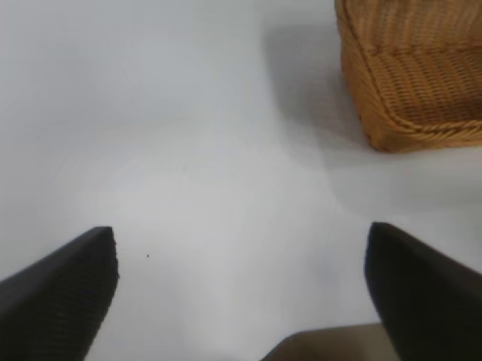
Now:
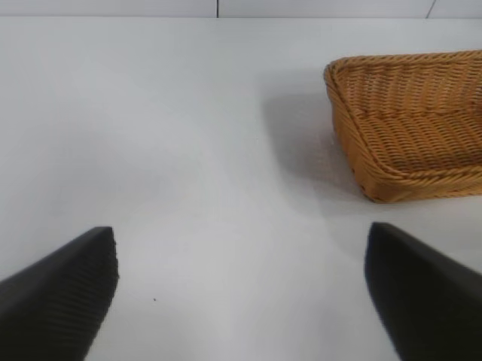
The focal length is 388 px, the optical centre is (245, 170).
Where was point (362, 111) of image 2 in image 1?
[374, 47]
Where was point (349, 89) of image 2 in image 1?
[362, 20]
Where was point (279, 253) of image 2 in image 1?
[277, 207]
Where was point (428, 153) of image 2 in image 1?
[443, 98]
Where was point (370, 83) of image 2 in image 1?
[387, 13]
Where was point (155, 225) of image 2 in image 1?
[146, 176]
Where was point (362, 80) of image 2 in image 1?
[378, 9]
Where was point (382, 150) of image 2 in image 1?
[392, 93]
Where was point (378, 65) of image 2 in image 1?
out of view
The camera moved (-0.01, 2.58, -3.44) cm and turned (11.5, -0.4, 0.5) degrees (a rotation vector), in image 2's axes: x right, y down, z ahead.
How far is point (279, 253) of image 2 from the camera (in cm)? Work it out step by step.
In image 1: (277, 207)
Lens distortion: small
With the camera's turn undone = (277, 207) rotated by (-11.5, 0.4, -0.5) degrees = (282, 288)
Parallax in y = 288 - 253 = 35 px
Pixels from centre = 288 - 170 = 118 px
Depth = (focal length × move down - pixels from centre × move ahead) / parallax = (388 × 2.58 - 118 × (-3.44)) / 35 = (1001.04 - (-405.92)) / 35 = 1406.96 / 35 = 40.2 cm
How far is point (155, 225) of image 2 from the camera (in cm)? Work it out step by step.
In image 1: (146, 176)
Lens distortion: small
With the camera's turn undone = (146, 176) rotated by (-11.5, 0.4, -0.5) degrees = (147, 256)
Parallax in y = 256 - 225 = 31 px
Pixels from centre = 256 - 170 = 86 px
Depth = (focal length × move down - pixels from centre × move ahead) / parallax = (388 × 2.58 - 86 × (-3.44)) / 31 = (1001.04 - (-295.84)) / 31 = 1296.88 / 31 = 41.8 cm
